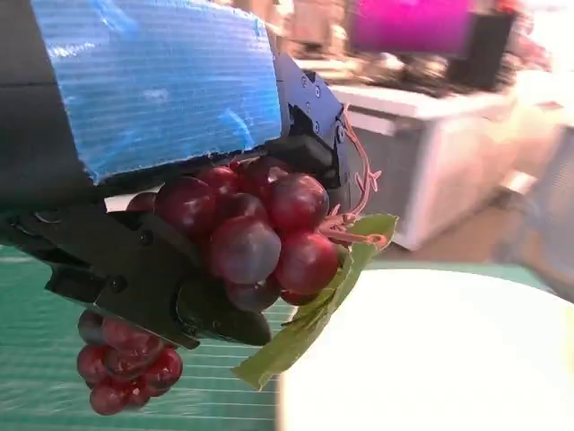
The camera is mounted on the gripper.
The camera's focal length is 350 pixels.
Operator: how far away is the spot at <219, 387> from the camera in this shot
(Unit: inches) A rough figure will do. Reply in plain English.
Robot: Approximately 10 inches.
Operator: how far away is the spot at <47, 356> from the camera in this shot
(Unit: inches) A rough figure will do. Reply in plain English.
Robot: Approximately 10 inches.
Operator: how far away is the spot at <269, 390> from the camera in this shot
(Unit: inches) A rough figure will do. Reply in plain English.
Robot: Approximately 10 inches.
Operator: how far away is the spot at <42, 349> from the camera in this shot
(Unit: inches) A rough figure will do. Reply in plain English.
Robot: Approximately 11 inches.
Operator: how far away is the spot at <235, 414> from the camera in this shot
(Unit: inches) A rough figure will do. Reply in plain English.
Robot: Approximately 9 inches.
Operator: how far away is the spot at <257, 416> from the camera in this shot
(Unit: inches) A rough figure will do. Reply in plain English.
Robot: Approximately 9 inches.
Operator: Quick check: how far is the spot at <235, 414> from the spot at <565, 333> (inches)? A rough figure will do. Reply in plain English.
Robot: That's roughly 10 inches.
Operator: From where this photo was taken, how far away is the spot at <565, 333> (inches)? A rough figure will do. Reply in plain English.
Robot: The spot at <565, 333> sits about 10 inches away.
